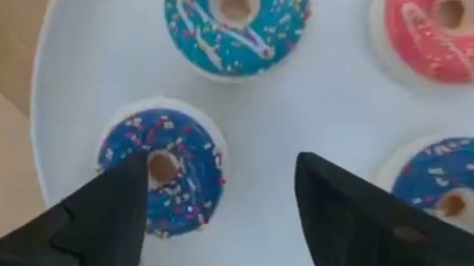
Figure out the distance from the fingertips to the tiny red donut at (461,9). Report lengths in cm.

9.2 centimeters

Lateral offset direction of the tiny blue sprinkled donut at (461,180) relative to the TCP: left or right?

right

What's the camera's distance to the tiny blue sprinkled donut at (461,180)? Report lengths in cm.

12.4 centimeters

